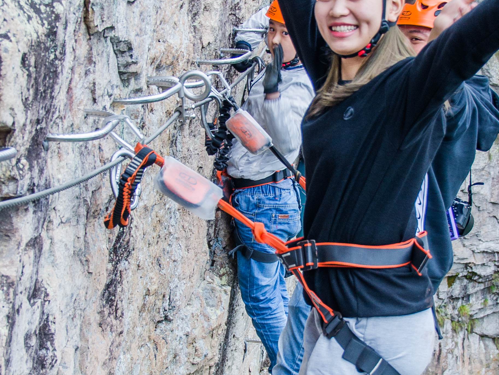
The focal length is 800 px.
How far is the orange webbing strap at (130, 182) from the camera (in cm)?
249.0
